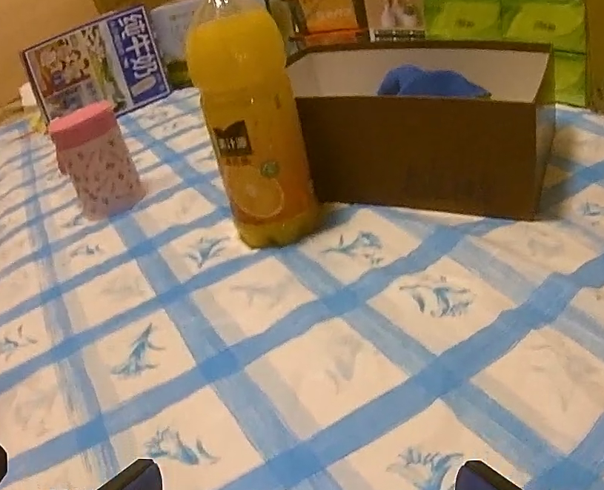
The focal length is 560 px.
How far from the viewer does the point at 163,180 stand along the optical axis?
0.745 metres

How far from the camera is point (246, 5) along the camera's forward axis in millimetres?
458

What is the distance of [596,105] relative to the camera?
2.289 feet

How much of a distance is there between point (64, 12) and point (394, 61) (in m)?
1.414

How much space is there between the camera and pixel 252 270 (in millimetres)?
508

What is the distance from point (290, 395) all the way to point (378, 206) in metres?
0.257

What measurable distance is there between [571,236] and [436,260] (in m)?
0.129

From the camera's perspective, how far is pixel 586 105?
2.338 ft

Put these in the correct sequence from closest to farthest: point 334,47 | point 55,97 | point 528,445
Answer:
point 528,445 < point 334,47 < point 55,97

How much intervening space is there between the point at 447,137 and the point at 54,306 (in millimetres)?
417

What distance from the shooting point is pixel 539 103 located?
0.461 m

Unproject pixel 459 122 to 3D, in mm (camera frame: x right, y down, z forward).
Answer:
(137, -111, 469)

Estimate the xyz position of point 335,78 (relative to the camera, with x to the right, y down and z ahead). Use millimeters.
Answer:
(46, -240, 771)

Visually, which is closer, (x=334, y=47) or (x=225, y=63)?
(x=225, y=63)

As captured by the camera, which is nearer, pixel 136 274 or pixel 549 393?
pixel 549 393

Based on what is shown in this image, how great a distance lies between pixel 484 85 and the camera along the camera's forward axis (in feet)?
2.201

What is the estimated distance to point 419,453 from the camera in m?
0.302

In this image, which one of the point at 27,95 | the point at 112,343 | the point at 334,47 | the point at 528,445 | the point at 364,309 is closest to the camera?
the point at 528,445

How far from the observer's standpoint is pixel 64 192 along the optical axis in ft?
2.672

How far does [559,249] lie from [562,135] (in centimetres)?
26.4

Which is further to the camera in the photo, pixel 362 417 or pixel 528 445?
pixel 362 417

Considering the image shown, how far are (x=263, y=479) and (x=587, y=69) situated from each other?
27.35 inches

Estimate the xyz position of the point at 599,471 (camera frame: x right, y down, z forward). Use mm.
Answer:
(166, 119, 255)
